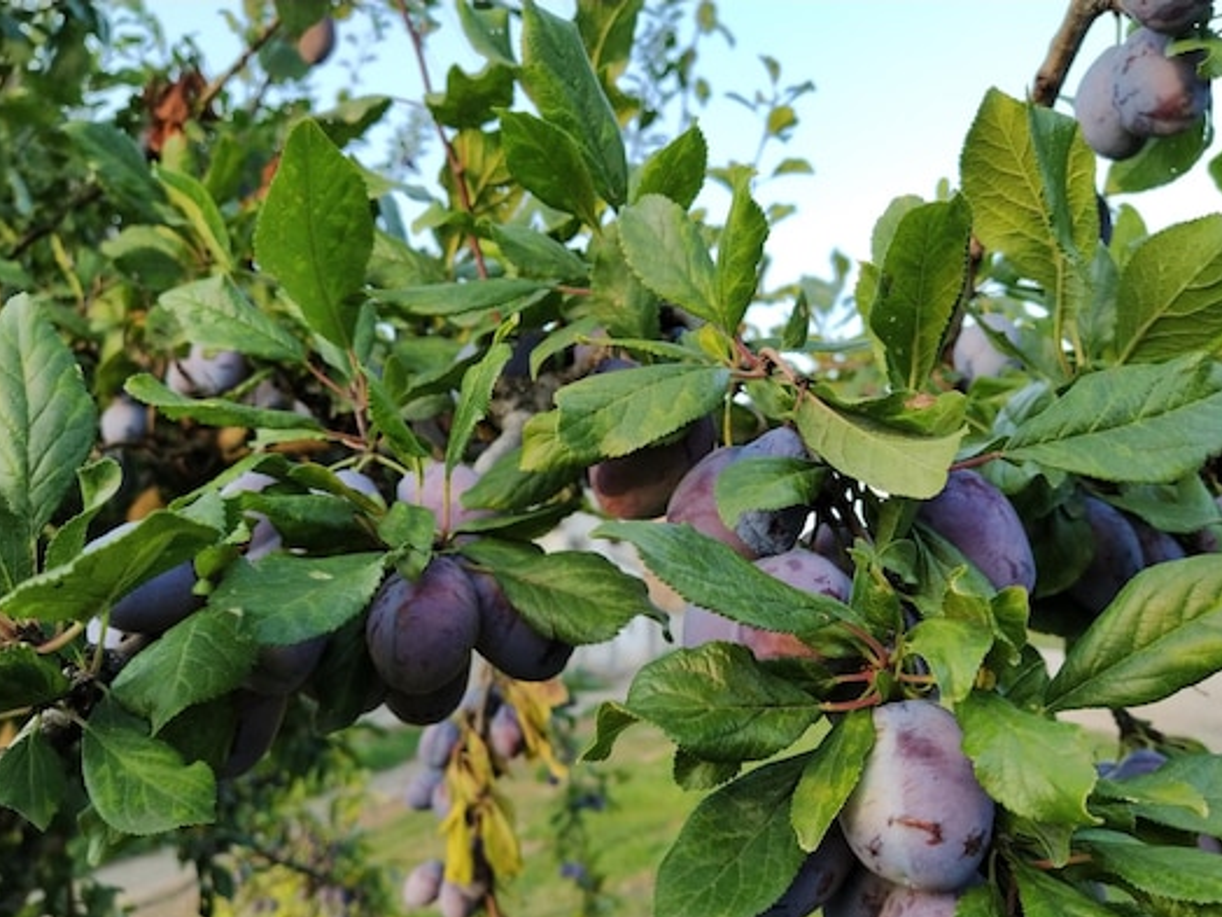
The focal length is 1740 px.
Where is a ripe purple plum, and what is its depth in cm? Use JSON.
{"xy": [919, 801], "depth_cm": 41.4}
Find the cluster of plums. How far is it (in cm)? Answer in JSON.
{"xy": [896, 845], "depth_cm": 42.1}
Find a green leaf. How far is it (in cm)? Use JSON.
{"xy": [1178, 628], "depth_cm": 43.1}
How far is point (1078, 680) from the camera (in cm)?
44.3
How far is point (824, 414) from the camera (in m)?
0.459
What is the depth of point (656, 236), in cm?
47.5
